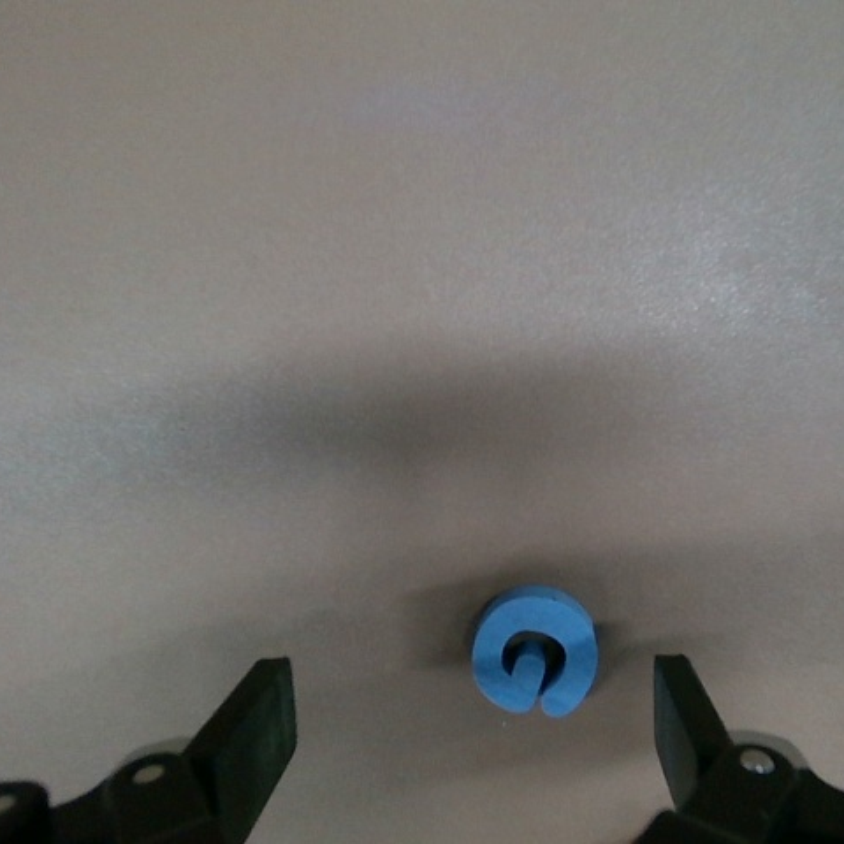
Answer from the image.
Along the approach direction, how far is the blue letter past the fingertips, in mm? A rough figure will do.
10
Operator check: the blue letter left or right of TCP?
right
